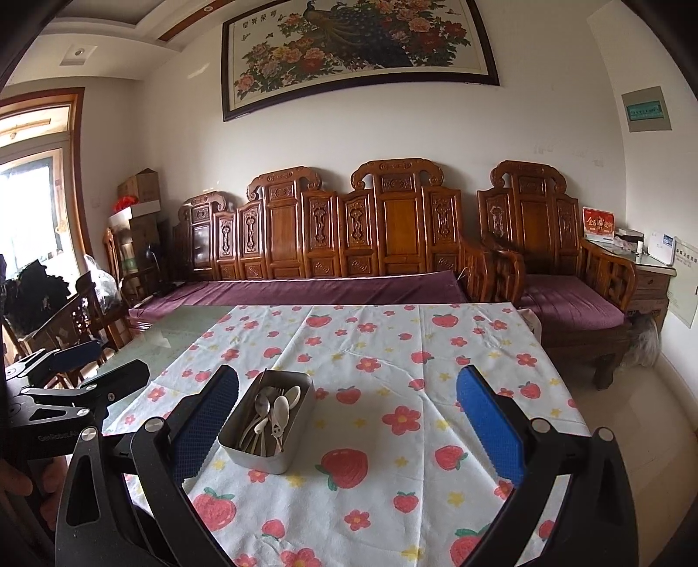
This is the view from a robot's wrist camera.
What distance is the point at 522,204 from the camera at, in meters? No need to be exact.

That's 1.22 meters.

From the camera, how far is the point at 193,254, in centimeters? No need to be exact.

Roughly 181 centimeters from the viewpoint.

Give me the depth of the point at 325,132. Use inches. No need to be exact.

It's about 55 inches away.

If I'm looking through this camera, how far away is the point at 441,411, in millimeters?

Depth: 443 millimeters.

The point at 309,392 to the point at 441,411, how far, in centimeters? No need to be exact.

roughly 25 centimeters

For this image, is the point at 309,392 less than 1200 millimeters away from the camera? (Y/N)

Y

